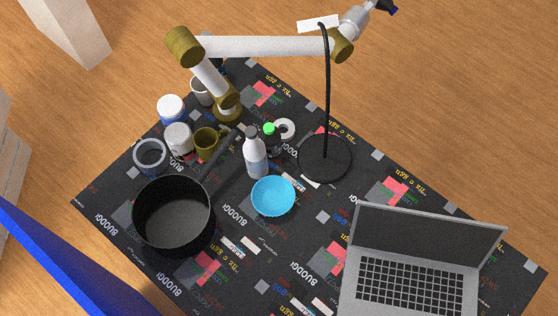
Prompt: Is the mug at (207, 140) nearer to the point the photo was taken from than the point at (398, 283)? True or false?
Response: False.

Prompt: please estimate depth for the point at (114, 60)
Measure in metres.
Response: The camera is 2.81 m from the point at (114, 60).

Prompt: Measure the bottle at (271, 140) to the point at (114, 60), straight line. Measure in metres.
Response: Approximately 1.72 m.

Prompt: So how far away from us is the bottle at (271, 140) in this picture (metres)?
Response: Roughly 1.40 m from the viewpoint.

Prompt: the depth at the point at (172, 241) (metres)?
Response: Around 1.39 m.

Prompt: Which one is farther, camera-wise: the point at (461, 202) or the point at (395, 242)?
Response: Probably the point at (461, 202).

